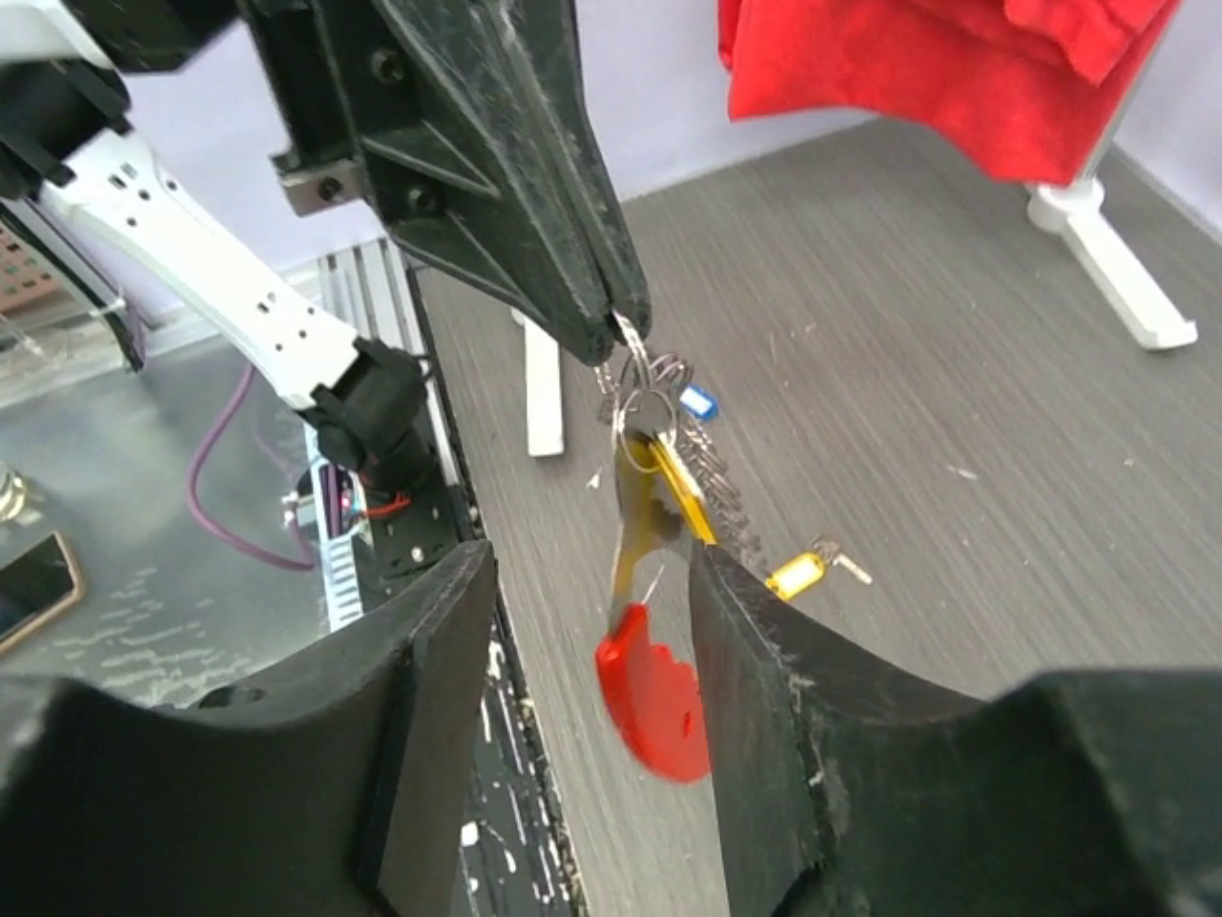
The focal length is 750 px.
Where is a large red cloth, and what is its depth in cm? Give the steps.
Position in the image: (1020, 81)
Opposite edges: (730, 92), (1125, 92)
Apparent span = 1125 - 730 = 395 px
Physical span ≈ 28.2 cm
Distance = focal length · physical span / apparent span = 750 · 28.2 / 395 = 53.5 cm
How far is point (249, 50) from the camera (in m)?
0.635
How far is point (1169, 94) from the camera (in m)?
0.689
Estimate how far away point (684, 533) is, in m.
0.157
